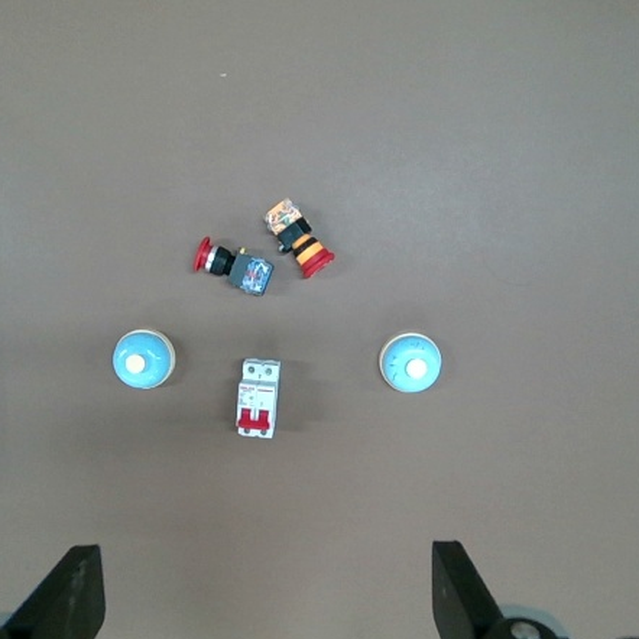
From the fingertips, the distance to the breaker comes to 38.6 centimetres.
